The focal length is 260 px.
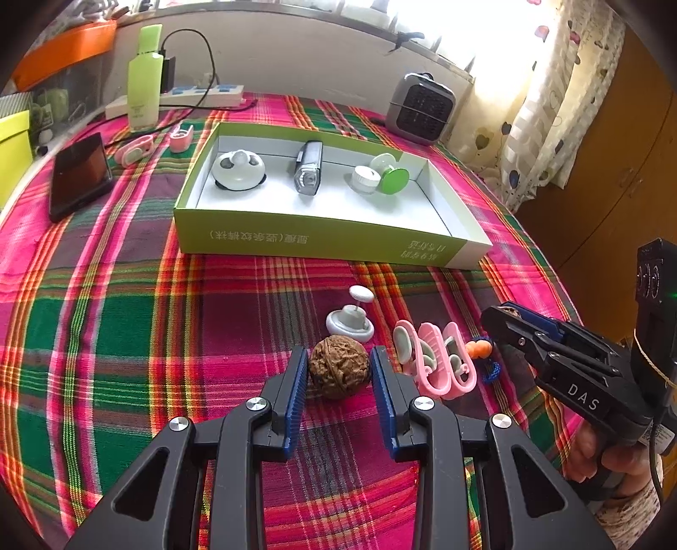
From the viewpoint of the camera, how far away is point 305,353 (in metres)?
0.113

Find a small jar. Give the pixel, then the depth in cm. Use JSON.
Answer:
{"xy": [365, 179], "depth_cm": 22.8}

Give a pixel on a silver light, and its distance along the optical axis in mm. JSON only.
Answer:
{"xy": [308, 167], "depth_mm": 193}

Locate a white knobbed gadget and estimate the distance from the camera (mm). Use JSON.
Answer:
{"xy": [350, 324], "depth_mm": 134}

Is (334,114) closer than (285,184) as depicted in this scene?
No

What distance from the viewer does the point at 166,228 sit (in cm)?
15.2

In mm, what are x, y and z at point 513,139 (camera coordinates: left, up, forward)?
(-436, 370, 463)

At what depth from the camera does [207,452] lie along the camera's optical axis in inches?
2.39

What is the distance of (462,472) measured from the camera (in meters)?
0.047

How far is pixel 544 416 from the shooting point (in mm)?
149

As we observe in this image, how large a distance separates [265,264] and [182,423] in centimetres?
11.3

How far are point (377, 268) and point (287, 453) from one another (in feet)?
0.471

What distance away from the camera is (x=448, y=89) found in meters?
0.348

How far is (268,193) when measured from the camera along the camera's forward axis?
0.657ft

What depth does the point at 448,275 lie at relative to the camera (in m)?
0.208

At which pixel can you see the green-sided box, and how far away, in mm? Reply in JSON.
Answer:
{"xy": [322, 243], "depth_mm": 162}

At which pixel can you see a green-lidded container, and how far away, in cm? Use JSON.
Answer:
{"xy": [392, 174], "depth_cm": 23.3}

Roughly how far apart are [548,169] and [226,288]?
3.640ft

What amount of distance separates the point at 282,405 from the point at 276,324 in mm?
66

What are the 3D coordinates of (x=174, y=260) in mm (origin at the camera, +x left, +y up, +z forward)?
(103, 17, 140)

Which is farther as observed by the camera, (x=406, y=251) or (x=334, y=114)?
(x=334, y=114)

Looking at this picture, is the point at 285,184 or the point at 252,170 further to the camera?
the point at 285,184
